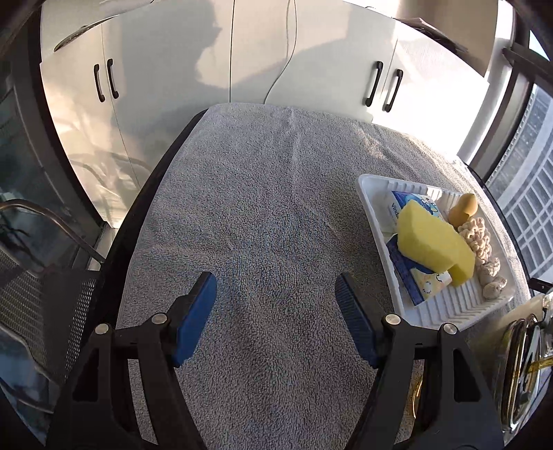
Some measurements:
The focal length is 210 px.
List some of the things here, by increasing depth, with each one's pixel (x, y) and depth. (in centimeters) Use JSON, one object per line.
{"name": "yellow sponge", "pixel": [423, 238], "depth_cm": 15.3}
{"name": "blue and white packet", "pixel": [421, 284], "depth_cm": 15.5}
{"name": "blue and white packet", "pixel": [394, 201], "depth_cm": 22.1}

